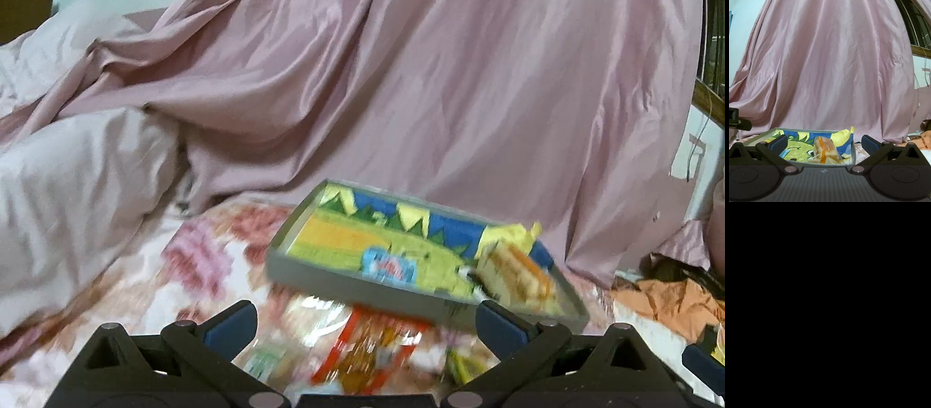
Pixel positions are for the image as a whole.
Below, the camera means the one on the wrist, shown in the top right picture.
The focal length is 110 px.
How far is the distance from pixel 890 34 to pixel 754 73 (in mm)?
815

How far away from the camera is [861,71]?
555 millimetres

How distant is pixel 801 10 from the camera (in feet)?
1.730

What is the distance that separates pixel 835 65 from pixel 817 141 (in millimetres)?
381

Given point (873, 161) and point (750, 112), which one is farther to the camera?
point (750, 112)

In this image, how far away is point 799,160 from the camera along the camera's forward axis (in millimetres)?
282

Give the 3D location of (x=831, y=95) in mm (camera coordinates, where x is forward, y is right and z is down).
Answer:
(561, 7, -28)

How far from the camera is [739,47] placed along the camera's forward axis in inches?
31.27

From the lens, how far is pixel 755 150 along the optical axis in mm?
69

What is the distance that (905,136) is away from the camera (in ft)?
1.734

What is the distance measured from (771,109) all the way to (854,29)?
603mm

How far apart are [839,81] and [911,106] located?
417 millimetres

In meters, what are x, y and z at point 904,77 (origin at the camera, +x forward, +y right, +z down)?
(0.499, 0.390, -0.126)

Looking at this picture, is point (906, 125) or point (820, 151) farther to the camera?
point (906, 125)

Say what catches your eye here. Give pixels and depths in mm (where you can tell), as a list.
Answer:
- pink satin sheet (830,70): 556 mm
- clear-wrapped pastry (826,150)

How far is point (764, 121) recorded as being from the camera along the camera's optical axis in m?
0.525

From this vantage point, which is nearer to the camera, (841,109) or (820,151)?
(820,151)

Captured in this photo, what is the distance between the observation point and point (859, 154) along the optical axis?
0.308 meters
